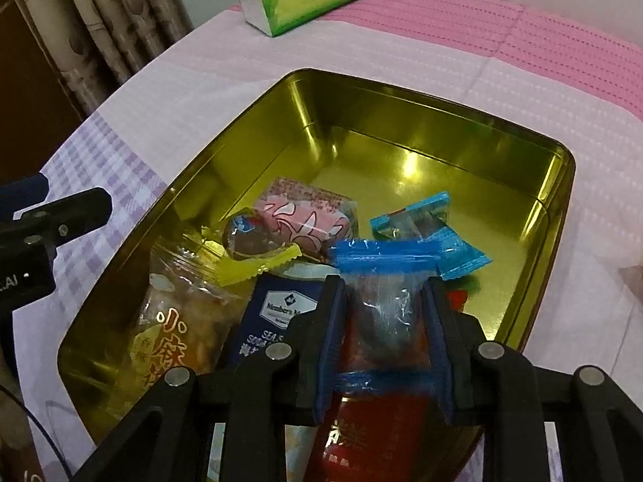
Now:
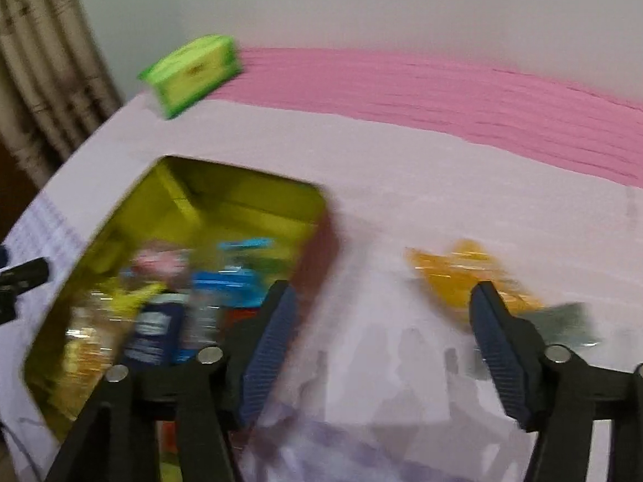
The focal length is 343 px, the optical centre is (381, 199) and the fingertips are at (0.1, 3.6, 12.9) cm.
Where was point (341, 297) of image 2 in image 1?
[552, 281]
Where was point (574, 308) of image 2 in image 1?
out of view
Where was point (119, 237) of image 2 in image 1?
[214, 172]
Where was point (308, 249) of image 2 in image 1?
[548, 221]
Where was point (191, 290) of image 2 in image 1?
[347, 257]
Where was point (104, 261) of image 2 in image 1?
[192, 203]
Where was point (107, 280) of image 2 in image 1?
[196, 231]
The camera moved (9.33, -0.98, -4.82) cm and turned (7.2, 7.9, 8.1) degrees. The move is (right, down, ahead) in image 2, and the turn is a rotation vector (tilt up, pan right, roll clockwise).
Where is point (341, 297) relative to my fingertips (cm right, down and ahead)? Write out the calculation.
In image 1: (552, 281)
Lens distortion: too large to triangulate
Depth by eye ≈ 20.3 cm
Right of the camera ≈ -2.4 cm
Down from the camera ≈ 6.0 cm
From the fingertips = (right, down, depth) − fingertips = (-2.4, 6.0, 20.3) − (0.1, 3.6, 12.9) = (-2.5, 2.4, 7.4) cm
If I closed now, would that point be between the fingertips? no
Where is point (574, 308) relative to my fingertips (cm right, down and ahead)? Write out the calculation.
In image 1: out of view, so can't triangulate
Depth by eye ≈ 14.6 cm
Right of the camera ≈ 9.7 cm
Down from the camera ≈ 5.5 cm
From the fingertips = (right, down, depth) − fingertips = (9.7, 5.5, 14.6) − (0.1, 3.6, 12.9) = (9.6, 1.9, 1.7) cm
If I closed now, would that point be between the fingertips? no
